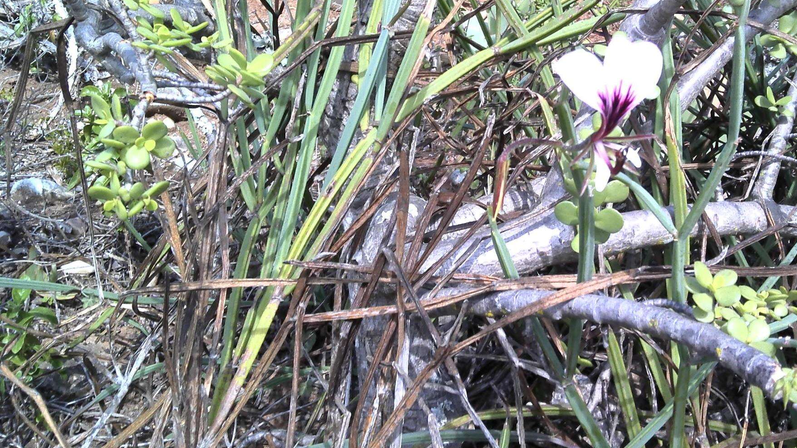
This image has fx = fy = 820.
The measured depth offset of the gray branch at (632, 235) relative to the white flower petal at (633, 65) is 117 mm.
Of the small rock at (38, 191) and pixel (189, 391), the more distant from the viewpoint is the small rock at (38, 191).
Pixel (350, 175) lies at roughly 406 mm from the camera.
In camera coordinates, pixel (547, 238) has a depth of 393 mm.
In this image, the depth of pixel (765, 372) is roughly 253 mm.
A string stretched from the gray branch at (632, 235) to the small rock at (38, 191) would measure 595 mm.
